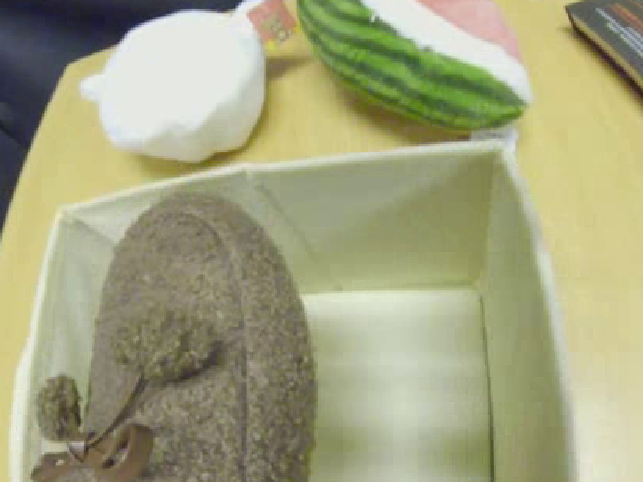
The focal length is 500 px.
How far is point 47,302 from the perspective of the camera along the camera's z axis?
19.8cm

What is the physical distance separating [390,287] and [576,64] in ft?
1.032

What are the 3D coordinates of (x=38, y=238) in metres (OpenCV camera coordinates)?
(-0.279, -0.016, 0.450)

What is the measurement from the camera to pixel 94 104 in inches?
21.49

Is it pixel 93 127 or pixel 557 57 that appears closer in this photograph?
pixel 557 57

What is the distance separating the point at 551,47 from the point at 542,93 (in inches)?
3.22

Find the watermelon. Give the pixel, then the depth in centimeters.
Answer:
(409,27), 29.9 centimeters

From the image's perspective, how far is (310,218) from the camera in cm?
23.4

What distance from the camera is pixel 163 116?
1.181ft

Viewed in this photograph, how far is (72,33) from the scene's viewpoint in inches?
25.28

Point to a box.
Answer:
[526, 402]

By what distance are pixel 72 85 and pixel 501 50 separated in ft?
1.770

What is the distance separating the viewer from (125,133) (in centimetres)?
37.2

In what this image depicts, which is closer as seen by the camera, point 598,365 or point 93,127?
point 598,365

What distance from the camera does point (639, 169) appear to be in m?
0.332

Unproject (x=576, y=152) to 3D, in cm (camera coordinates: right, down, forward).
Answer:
(19.5, -8.9, 35.1)

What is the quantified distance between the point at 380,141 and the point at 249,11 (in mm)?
174

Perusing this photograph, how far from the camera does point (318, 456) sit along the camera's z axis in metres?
0.274

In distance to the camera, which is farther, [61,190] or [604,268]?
[61,190]

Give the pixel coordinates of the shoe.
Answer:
(205, 402)
